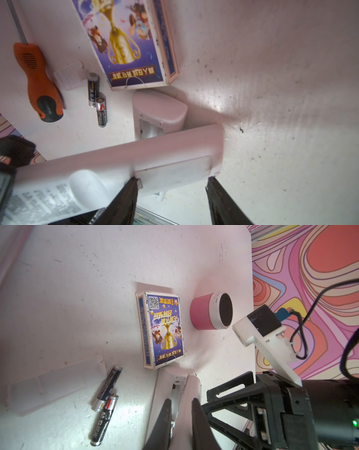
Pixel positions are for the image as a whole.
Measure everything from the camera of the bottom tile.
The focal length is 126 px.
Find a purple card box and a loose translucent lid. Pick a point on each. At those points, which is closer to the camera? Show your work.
Purple card box: at (165, 330), depth ≈ 16.7 cm
Loose translucent lid: at (54, 380), depth ≈ 10.2 cm
Compare the depths: 10.2 < 16.7
Closer: loose translucent lid
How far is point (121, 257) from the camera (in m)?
0.145
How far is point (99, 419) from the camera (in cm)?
12.4
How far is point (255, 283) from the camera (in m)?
0.602
